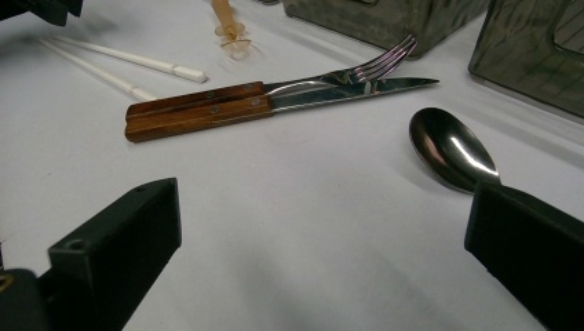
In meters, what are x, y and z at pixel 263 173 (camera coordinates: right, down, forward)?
(-0.015, 0.004, 0.166)

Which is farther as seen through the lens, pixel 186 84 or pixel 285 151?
pixel 186 84

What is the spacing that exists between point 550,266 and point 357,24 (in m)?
0.212

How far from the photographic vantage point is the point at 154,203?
73mm

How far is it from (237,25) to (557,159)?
25.9 centimetres

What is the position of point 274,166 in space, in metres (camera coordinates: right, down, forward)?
(-0.009, 0.000, 0.168)

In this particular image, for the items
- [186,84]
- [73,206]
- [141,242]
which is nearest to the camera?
[141,242]

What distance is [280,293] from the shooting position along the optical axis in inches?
4.86

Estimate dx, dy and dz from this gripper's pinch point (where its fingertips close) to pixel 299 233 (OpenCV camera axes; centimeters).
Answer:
(-0.5, 2.5, 2.7)

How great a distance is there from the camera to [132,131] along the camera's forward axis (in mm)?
195

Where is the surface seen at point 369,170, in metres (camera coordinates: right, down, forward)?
(0.041, 0.003, 0.156)

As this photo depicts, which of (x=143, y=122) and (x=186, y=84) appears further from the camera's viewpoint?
(x=186, y=84)

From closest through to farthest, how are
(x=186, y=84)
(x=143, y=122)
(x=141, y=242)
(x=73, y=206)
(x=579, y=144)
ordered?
(x=141, y=242) → (x=579, y=144) → (x=73, y=206) → (x=143, y=122) → (x=186, y=84)

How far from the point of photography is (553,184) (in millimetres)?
135

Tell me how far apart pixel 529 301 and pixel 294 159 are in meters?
0.119

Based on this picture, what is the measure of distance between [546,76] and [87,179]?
27.1 centimetres

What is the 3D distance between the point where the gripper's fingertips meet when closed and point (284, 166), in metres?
0.057

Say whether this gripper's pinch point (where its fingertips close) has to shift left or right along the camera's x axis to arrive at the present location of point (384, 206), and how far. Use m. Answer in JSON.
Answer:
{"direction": "right", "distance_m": 0.035}

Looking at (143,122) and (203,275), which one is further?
(143,122)

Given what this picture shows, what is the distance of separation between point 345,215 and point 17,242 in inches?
6.92

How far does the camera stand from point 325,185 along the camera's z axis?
0.154 meters

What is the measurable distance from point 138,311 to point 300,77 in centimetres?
17.2

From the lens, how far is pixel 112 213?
0.066 metres

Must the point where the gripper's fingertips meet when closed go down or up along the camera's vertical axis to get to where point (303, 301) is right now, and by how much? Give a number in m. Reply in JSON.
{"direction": "down", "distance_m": 0.048}

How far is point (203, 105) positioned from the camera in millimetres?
202

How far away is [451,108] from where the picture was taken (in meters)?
0.177

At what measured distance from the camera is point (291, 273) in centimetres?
12.8
